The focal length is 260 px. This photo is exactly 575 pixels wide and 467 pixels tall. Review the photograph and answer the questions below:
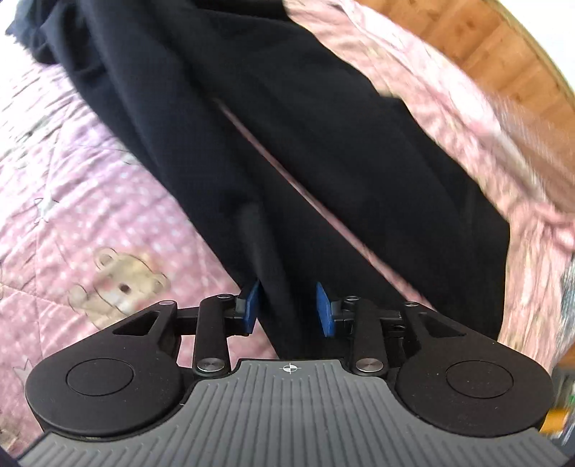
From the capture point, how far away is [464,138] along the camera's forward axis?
1.221 ft

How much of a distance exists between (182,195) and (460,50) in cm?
51.8

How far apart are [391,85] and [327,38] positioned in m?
0.13

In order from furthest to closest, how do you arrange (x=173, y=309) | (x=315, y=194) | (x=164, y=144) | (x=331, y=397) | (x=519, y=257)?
(x=519, y=257)
(x=315, y=194)
(x=164, y=144)
(x=173, y=309)
(x=331, y=397)

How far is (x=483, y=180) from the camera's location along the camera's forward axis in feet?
1.16

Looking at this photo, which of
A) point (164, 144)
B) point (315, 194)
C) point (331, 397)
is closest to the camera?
point (331, 397)

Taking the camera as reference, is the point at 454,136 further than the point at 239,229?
Yes

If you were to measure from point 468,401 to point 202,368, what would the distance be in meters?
0.06

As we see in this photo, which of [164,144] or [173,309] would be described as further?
[164,144]

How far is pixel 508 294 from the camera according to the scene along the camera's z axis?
28.9cm

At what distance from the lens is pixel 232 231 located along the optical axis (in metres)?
0.14

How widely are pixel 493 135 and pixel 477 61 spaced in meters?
0.14

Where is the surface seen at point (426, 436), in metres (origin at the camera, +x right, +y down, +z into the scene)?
(0.024, 0.038, 0.032)

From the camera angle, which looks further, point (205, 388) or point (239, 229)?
point (239, 229)

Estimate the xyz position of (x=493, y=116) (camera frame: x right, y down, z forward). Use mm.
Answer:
(371, -200, 364)

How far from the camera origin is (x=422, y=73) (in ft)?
1.21

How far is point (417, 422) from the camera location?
0.04m

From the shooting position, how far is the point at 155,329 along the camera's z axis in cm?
6.6

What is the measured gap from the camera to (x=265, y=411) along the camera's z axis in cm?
4.1

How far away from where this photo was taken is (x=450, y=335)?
6.6cm

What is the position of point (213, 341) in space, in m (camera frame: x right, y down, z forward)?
(-0.022, 0.031, 0.066)

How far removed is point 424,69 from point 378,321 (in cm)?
46.4

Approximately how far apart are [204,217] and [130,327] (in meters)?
0.07
